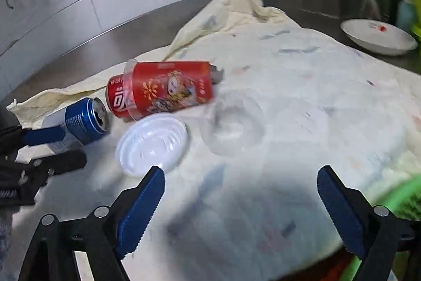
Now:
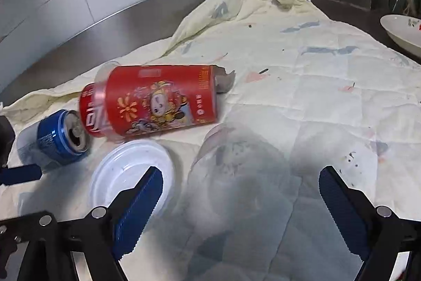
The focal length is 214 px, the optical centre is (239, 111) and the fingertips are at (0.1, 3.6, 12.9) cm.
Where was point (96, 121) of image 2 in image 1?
[122, 102]
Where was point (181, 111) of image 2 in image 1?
[189, 91]
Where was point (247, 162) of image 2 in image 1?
[236, 124]
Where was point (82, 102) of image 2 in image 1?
[110, 88]
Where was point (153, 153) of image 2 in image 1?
[168, 122]
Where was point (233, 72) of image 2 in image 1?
[222, 69]
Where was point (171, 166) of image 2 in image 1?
[183, 128]
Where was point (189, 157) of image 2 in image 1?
[195, 125]
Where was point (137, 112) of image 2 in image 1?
[157, 93]
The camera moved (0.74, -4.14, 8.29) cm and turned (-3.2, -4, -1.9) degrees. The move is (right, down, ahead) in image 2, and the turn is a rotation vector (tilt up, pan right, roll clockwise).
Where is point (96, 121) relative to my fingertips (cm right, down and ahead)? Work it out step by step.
In image 1: (122, 102)
Lens distortion: too large to triangulate
Estimated depth ≈ 17.9 cm
Right of the camera ≈ -14.2 cm
Down from the camera ≈ 1.1 cm
From the fingertips = (right, down, depth) − fingertips = (-14.2, 1.1, 17.9) − (0.1, 3.6, 12.9) = (-14.3, -2.5, 5.0) cm
Between the fingers? no
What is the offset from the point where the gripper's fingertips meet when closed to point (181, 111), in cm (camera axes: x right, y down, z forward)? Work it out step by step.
In image 1: (189, 91)
Lens distortion: small
Corrected for the turn = (189, 91) rotated by (3.2, 4, 1.9) degrees = (205, 78)
Parallax in y = 78 − 111 = -33 px
Pixels from centre = 78 − 111 = -33 px
Depth = (focal length × move down − pixels from centre × move ahead) ÷ parallax = (214 × (-4.14) − (-33) × 8.29) ÷ (-33) = (-885.96 − (-273.57)) ÷ (-33) = -612.39 ÷ (-33) = 18.6 cm
Right of the camera = (x − centre x) × depth ÷ focal length = (181 − 239) × 18.6 ÷ 214 = -5.0 cm
Down from the camera = (y − centre y) × depth ÷ focal length = (111 − 111) × 18.6 ÷ 214 = 0.0 cm
From the fingertips = (right, down, depth) − fingertips = (-5.0, 0.0, 18.6) − (0.1, 3.6, 12.9) = (-5.1, -3.6, 5.7) cm
Between the fingers? no
